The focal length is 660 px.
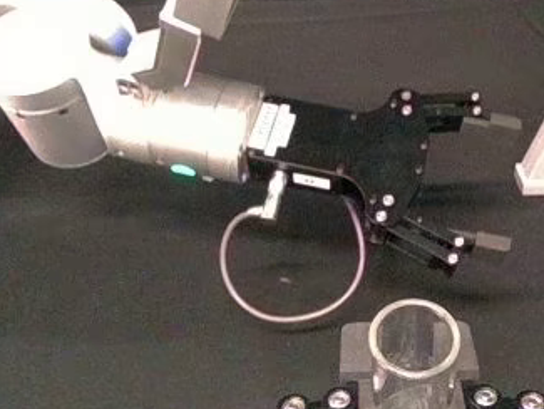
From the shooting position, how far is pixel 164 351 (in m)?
0.413

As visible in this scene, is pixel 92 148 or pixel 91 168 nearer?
pixel 92 148

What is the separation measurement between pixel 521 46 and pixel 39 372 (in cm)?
53.7

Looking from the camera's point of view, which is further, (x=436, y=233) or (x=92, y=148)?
(x=92, y=148)

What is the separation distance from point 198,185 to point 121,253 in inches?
3.27

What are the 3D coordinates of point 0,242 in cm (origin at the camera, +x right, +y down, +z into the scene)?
(-18.6, 2.5, 48.7)

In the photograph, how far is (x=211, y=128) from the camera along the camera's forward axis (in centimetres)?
36.2

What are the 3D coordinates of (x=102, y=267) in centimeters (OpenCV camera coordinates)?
(-11.1, 4.1, 46.4)

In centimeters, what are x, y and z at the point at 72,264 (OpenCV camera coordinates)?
(-13.2, 3.9, 46.9)

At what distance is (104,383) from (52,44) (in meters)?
0.191

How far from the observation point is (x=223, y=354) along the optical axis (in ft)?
1.337

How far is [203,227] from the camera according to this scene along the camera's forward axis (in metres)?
0.487

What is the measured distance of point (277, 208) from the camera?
1.174 feet

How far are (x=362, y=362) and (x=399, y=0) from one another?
0.675 meters

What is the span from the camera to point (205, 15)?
10.45 inches

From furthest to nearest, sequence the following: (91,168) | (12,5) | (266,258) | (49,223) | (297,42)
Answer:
(297,42) > (91,168) > (49,223) > (266,258) > (12,5)

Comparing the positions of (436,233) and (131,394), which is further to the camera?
(131,394)

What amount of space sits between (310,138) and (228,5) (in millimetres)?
123

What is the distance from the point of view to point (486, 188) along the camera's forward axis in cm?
50.1

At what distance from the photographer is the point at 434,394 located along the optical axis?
0.140m

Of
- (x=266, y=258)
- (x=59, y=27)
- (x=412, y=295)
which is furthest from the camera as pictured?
(x=266, y=258)

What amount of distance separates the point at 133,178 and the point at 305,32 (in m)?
0.276

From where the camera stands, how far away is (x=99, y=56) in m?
0.367
